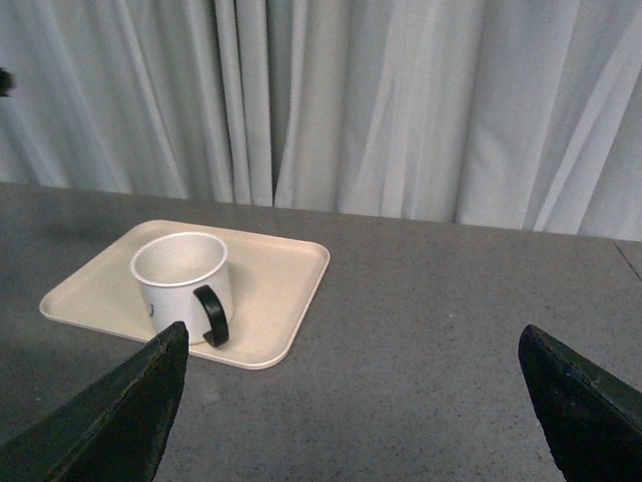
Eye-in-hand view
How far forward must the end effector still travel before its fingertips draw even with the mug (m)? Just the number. 0.298
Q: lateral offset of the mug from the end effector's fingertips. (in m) left: 0.166
